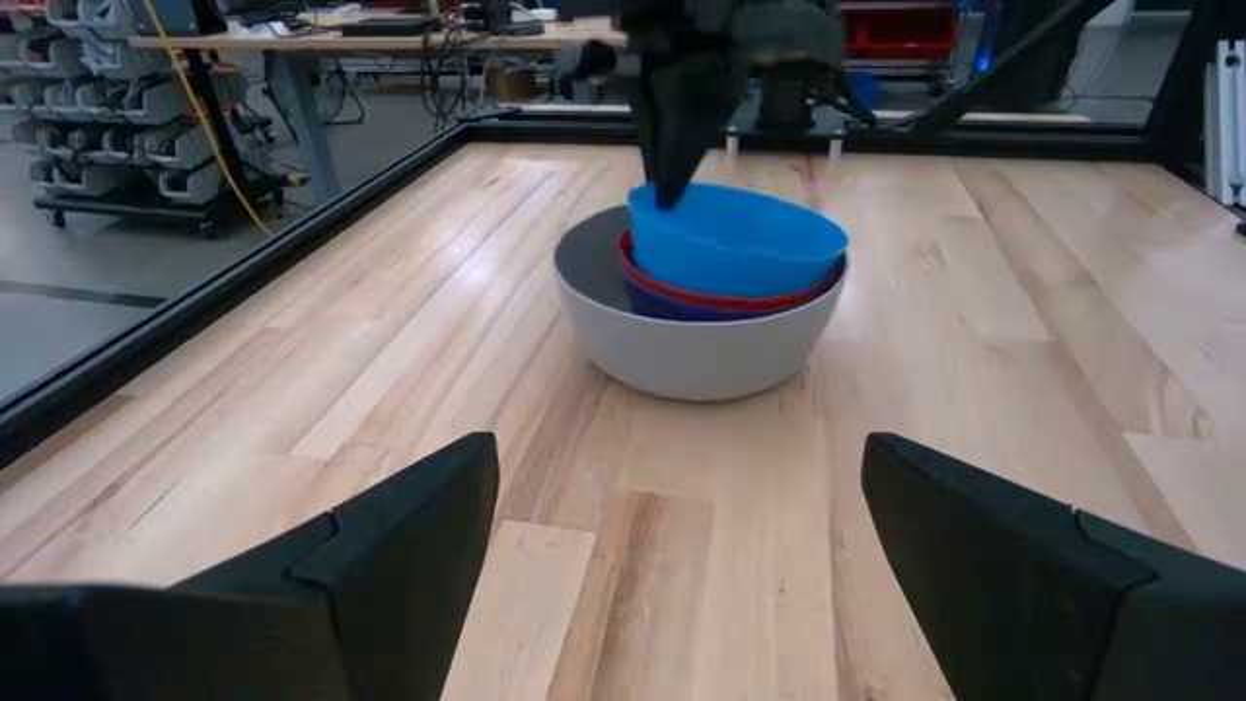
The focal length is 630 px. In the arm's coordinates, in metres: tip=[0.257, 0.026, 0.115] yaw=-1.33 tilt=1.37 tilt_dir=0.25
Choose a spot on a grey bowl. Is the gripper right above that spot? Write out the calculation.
Grey bowl: pixel (686, 349)
Where the gripper would land: below the picture
Gap right in the picture: about 0.014 m
Gap up in the picture: about 0.170 m
Picture right, in the arm's axes = (cos(yaw), sin(yaw)) = (cos(-1.33), sin(-1.33)) = (0.238, -0.971)
Picture up, in the arm's axes = (-sin(yaw), cos(yaw)) = (0.971, 0.238)
Move = gap right * picture right + gap up * picture up = 0.014 * (0.238, -0.971) + 0.170 * (0.971, 0.238) = (0.168, 0.027) m
New position = tip + move = (0.257, 0.026) + (0.168, 0.027) = (0.425, 0.053) m
Length of the move = sqrt(0.168^2 + 0.027^2) = 0.170 m
Lined up (within 0.02 m)? 0.170 >= 0.02, so no
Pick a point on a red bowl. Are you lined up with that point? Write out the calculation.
Red bowl: pixel (725, 302)
Where the gripper would land: below the picture
Gap right in the picture: about 0.033 m
Gap up in the picture: about 0.185 m
Picture right, in the arm's axes = (cos(yaw), sin(yaw)) = (cos(-1.33), sin(-1.33)) = (0.238, -0.971)
Picture up, in the arm's axes = (-sin(yaw), cos(yaw)) = (0.971, 0.238)
Move = gap right * picture right + gap up * picture up = 0.033 * (0.238, -0.971) + 0.185 * (0.971, 0.238) = (0.187, 0.012) m
New position = tip + move = (0.257, 0.026) + (0.187, 0.012) = (0.444, 0.038) m
Length of the move = sqrt(0.187^2 + 0.012^2) = 0.187 m
Lined up (within 0.02 m)? 0.187 >= 0.02, so no
